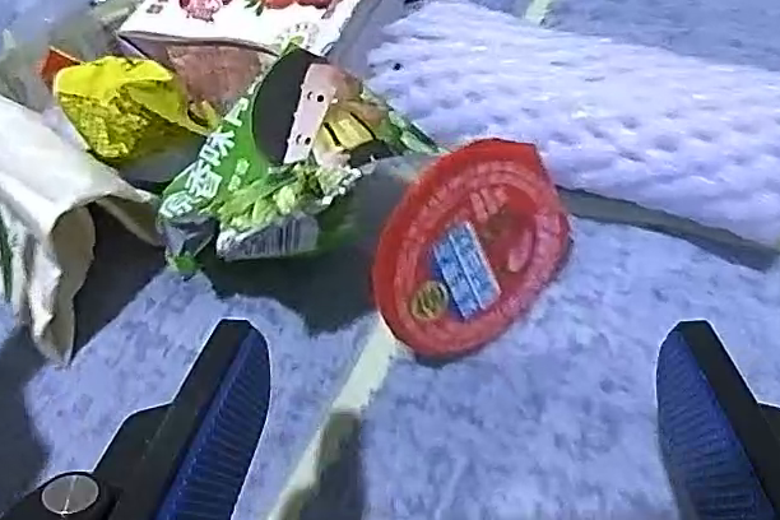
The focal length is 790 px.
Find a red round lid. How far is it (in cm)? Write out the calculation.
Location: (473, 244)
Opposite edges: (389, 326), (545, 170)
Apparent size = √((545 - 389)² + (326 - 170)²) = 221 px
Physical size ≈ 4.5 cm
Depth = focal length × physical size / apparent size = 790 × 4.5 / 221 = 16.1 cm
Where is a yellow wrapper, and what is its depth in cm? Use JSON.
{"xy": [126, 106], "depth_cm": 18.5}
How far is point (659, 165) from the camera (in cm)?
16.5
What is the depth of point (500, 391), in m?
0.157
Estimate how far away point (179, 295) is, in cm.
18.6
